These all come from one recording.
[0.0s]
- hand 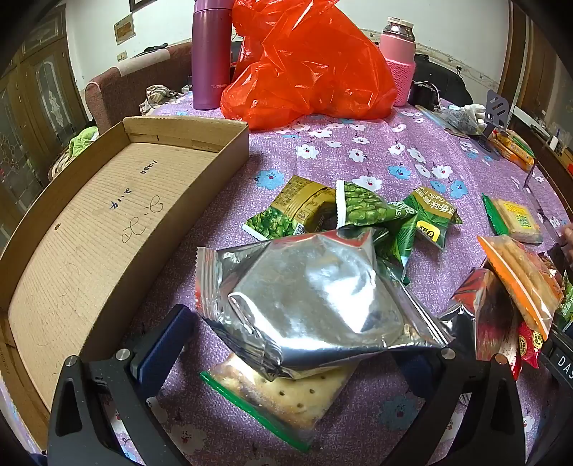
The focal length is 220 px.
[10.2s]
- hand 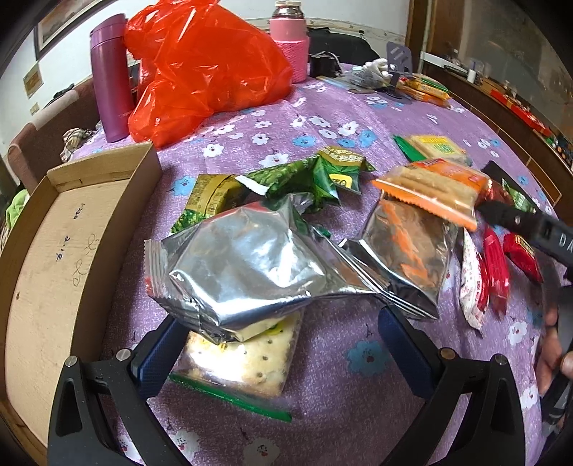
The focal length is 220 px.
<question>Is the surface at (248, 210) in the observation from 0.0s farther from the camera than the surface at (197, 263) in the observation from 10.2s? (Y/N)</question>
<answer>Y</answer>
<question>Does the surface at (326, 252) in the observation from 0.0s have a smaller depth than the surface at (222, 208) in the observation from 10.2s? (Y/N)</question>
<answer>Y</answer>
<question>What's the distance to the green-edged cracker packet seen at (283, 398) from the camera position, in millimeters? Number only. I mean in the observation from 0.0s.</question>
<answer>73</answer>
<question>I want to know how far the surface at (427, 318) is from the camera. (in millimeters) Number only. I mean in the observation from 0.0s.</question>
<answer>73</answer>
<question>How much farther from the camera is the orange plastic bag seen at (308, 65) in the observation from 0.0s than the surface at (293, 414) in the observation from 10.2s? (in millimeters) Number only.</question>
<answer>113</answer>
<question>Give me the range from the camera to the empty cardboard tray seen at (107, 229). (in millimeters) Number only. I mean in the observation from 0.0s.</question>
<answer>140</answer>
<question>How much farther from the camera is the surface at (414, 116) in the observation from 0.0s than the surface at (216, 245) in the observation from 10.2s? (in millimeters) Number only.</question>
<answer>217</answer>
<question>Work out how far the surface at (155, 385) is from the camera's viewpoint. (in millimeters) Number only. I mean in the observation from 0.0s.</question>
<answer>61</answer>
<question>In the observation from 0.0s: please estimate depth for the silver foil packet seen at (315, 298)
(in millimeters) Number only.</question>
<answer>77</answer>
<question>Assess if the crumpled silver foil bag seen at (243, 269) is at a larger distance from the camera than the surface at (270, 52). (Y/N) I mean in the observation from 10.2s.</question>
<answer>N</answer>
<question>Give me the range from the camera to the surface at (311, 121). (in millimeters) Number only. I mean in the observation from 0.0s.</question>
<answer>250</answer>
